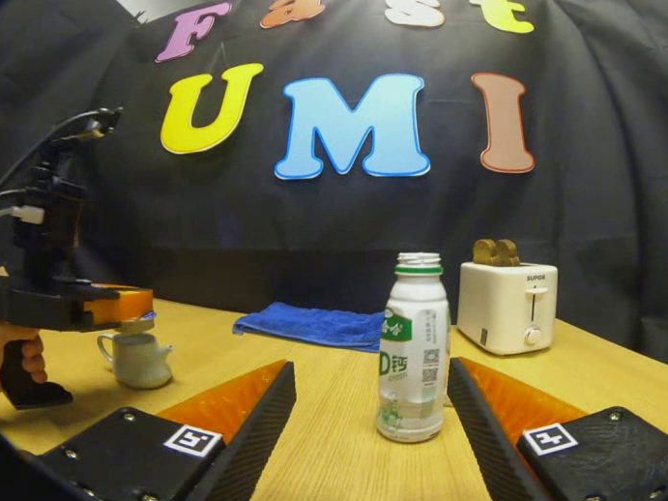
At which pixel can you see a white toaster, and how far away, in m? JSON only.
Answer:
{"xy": [508, 307], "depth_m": 0.413}

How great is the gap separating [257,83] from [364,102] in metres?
0.31

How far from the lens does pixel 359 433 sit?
0.870 feet

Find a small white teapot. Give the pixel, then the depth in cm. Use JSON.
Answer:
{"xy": [137, 360], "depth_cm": 30.1}

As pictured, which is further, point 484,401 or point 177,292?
point 177,292

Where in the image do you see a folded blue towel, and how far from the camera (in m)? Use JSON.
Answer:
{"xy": [311, 326], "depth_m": 0.584}

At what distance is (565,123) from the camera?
0.57 meters

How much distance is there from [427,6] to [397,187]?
729 millimetres

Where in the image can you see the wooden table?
(350,486)

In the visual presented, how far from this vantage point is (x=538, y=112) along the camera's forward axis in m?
0.59

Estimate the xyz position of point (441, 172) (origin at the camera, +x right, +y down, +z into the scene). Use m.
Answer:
(0.235, -0.195, 0.630)

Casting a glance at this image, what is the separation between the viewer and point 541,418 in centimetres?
7.8

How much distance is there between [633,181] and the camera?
0.51 metres

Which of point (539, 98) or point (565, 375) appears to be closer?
point (565, 375)

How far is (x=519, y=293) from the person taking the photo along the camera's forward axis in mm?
404

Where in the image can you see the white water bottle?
(413, 355)

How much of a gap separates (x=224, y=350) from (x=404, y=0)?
1.19 metres

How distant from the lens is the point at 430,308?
0.24 metres

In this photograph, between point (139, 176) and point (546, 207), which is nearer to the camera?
point (546, 207)

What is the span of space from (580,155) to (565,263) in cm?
32.1

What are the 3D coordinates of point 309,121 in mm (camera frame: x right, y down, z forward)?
(-64, -344, 670)

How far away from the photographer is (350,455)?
0.23 metres
